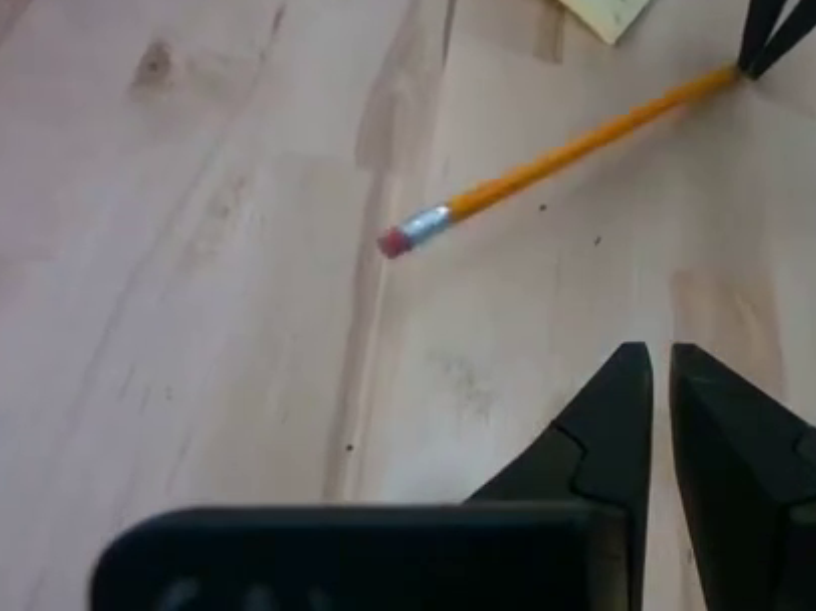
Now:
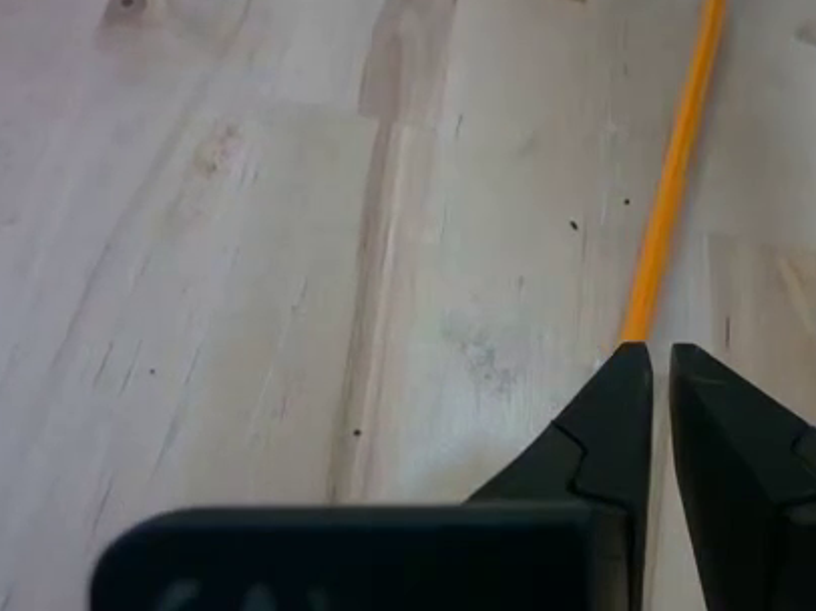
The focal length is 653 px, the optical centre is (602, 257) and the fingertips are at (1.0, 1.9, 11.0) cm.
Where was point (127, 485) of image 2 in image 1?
[144, 494]
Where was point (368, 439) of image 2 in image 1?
[360, 453]
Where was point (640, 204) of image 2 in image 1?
[609, 243]
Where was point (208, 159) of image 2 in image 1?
[222, 204]
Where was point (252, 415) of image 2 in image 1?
[256, 431]
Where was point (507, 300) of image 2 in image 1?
[487, 328]
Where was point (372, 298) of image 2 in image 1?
[365, 327]
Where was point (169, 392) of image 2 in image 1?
[183, 410]
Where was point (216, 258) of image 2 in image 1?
[226, 291]
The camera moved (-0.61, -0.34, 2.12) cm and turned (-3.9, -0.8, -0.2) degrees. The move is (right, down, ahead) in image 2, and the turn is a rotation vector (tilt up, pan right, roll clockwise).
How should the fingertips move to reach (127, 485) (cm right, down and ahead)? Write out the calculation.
Match in image 1: (144, 494)
Lens distortion: small
Corrected for the turn = (144, 494) rotated by (3.9, 0.8, 0.2) degrees = (166, 441)
Disparity in y = 441 − 485 = -44 px
Pixels from centre = 441 − 257 = 184 px
Depth = (focal length × move down − pixels from centre × move ahead) ÷ disparity = (653 × (-0.34) − 184 × 2.12) ÷ (-44) = (-222.02 − 390.08) ÷ (-44) = -612.1 ÷ (-44) = 13.9 cm
Right of the camera ≈ -10.3 cm
Down from the camera ≈ 4.9 cm
From the fingertips = (right, down, depth) − fingertips = (-10.3, 4.9, 13.9) − (1.0, 1.9, 11.0) = (-11.3, 3.0, 2.9) cm
Would closing now pinch that exact spot? no
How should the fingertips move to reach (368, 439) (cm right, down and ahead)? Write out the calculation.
Match in image 1: (360, 453)
Lens distortion: small
Corrected for the turn = (360, 453) rotated by (3.9, 0.8, 0.2) degrees = (374, 404)
Disparity in y = 404 − 439 = -35 px
Pixels from centre = 404 − 257 = 147 px
Depth = (focal length × move down − pixels from centre × move ahead) ÷ disparity = (653 × (-0.34) − 147 × 2.12) ÷ (-35) = (-222.02 − 311.64) ÷ (-35) = -533.66 ÷ (-35) = 15.2 cm
Right of the camera = (x − centre x) × depth ÷ focal length = (368 − 602) × 15.2 ÷ 653 = -5.4 cm
Down from the camera = (y − centre y) × depth ÷ focal length = (439 − 257) × 15.2 ÷ 653 = 4.2 cm
From the fingertips = (right, down, depth) − fingertips = (-5.4, 4.2, 15.2) − (1.0, 1.9, 11.0) = (-6.4, 2.3, 4.2) cm
Would closing now pinch that exact spot? no
